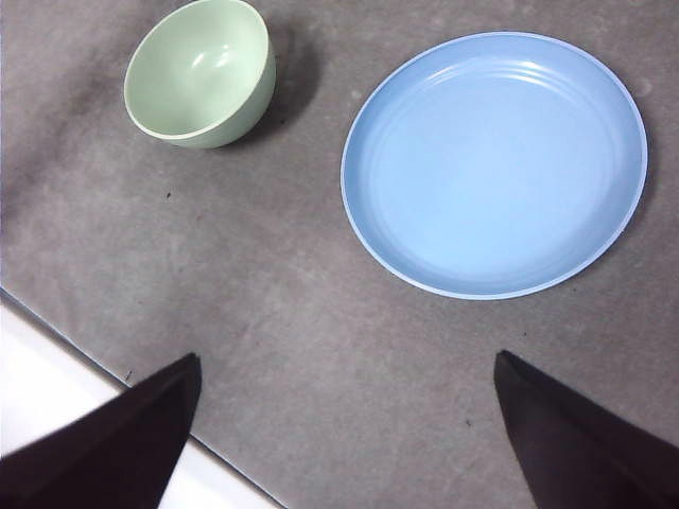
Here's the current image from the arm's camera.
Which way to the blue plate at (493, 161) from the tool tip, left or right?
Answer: Right
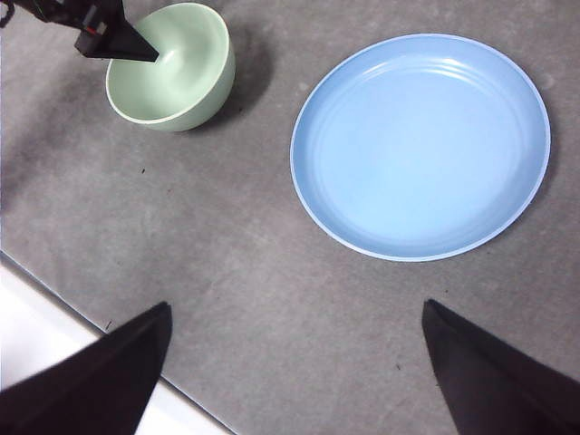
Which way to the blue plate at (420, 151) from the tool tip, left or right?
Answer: Right
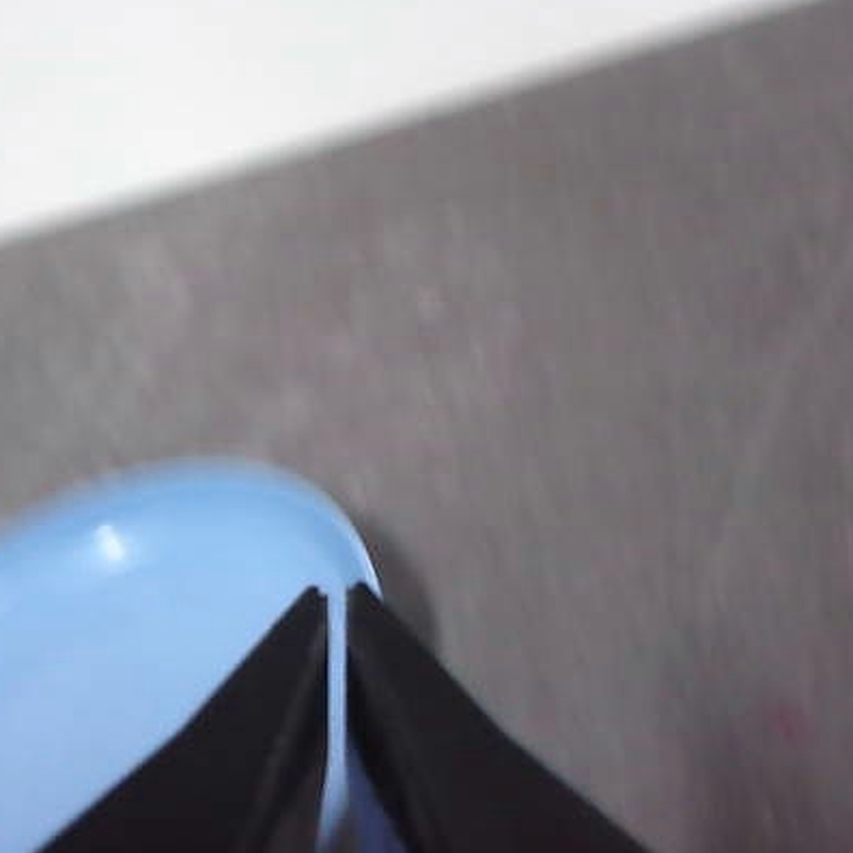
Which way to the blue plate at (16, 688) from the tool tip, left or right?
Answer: Left
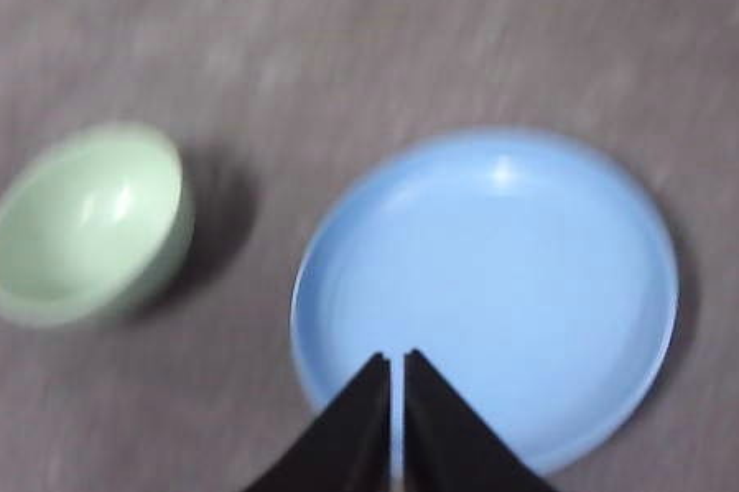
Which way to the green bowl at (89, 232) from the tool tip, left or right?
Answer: Left
